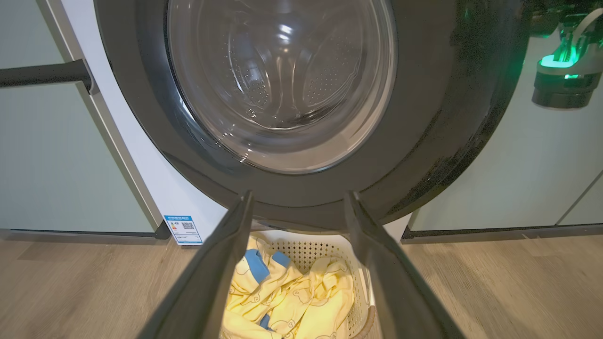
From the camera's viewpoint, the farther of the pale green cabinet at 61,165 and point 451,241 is point 451,241.
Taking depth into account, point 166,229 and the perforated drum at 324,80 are 0.561 meters apart.
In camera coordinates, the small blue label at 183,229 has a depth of 0.583 meters.
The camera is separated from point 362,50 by 0.334 meters.
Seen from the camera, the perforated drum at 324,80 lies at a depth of 0.379 meters.
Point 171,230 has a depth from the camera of 0.587 meters.
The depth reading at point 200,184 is 0.438 meters.
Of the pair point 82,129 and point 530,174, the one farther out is point 530,174.
